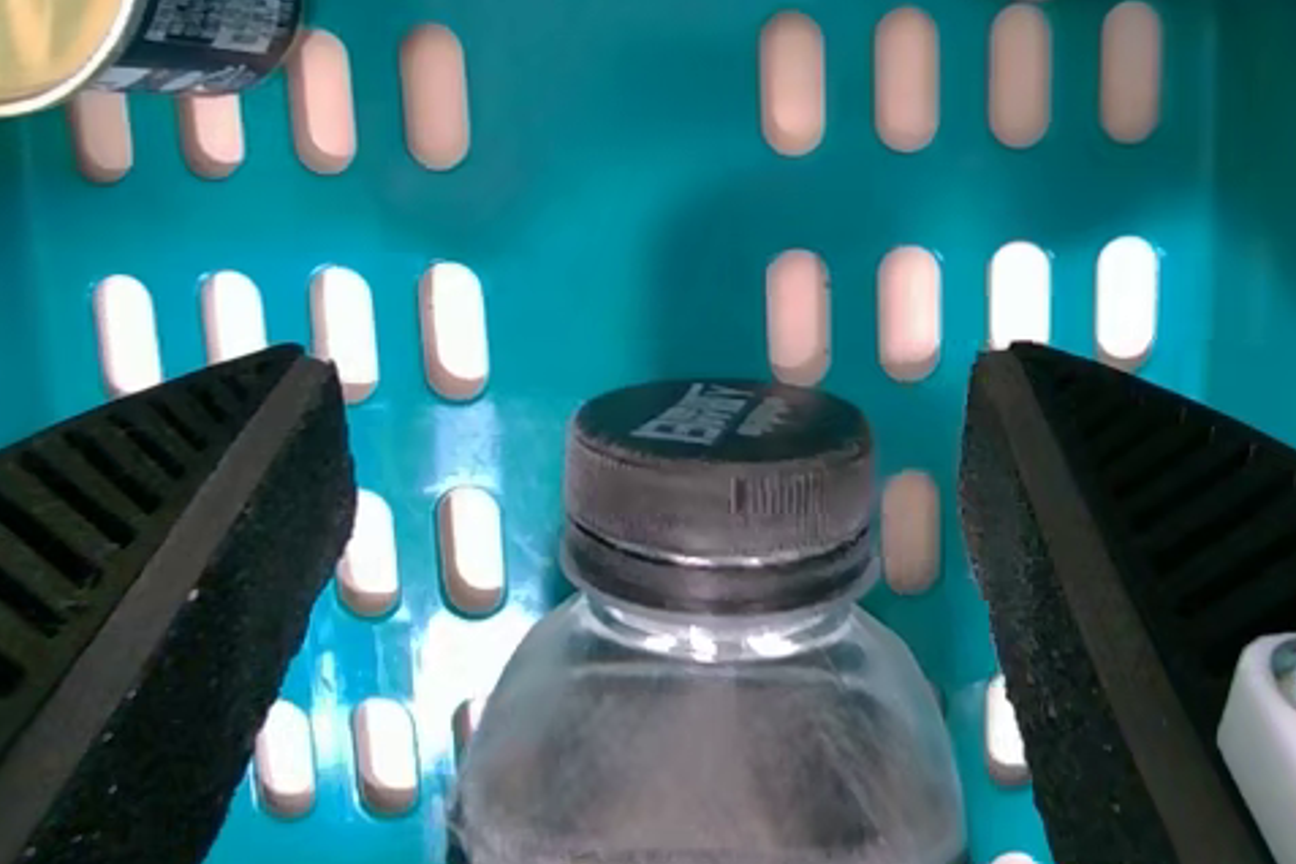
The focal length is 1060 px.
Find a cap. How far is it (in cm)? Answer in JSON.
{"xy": [718, 493], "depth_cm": 11.9}
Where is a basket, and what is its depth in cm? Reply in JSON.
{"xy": [574, 158], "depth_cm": 16.8}
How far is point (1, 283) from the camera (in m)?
0.162
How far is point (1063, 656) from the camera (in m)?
0.084
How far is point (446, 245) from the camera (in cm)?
17.0
